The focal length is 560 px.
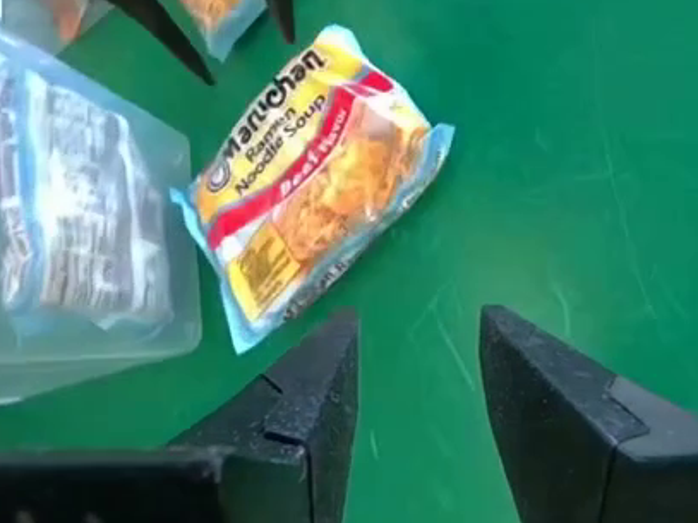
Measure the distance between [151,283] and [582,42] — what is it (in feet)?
0.820

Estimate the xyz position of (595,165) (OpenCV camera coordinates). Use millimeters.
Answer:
(105, -41, 230)

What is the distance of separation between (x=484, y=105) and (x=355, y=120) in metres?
0.062

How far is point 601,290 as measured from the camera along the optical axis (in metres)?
0.220

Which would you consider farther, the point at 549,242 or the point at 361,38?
the point at 361,38

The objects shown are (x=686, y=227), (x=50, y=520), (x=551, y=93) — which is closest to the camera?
(x=50, y=520)

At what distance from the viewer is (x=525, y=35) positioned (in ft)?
0.846

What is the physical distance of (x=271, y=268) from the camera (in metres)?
0.275

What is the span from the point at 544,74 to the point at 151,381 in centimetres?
27.9

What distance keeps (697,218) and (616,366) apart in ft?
0.213

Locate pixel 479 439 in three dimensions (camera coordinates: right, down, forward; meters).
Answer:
(0.056, 0.076, 0.236)

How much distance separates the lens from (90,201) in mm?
275

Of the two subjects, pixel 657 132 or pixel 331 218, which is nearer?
pixel 657 132

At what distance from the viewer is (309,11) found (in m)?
0.335

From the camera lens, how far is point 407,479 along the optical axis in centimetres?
24.9

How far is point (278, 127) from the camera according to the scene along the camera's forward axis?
0.293 metres

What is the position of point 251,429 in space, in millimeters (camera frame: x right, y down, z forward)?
(-11, 18, 63)

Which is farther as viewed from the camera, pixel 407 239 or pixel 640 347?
pixel 407 239

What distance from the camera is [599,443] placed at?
0.062 m

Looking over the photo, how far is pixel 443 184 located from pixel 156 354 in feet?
0.596

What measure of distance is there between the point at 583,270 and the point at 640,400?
0.559 ft

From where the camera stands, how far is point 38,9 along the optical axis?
0.454m

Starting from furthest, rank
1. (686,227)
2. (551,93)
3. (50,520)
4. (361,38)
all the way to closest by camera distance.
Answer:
(361,38), (551,93), (686,227), (50,520)
